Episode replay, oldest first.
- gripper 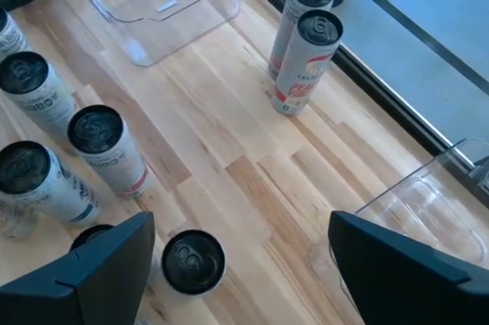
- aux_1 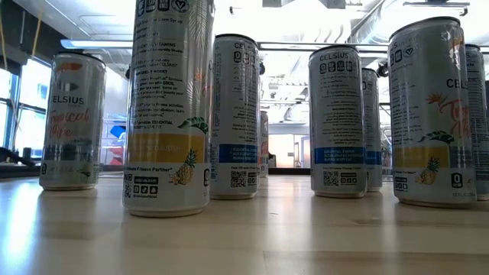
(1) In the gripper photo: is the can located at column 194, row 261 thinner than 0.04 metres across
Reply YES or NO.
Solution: NO.
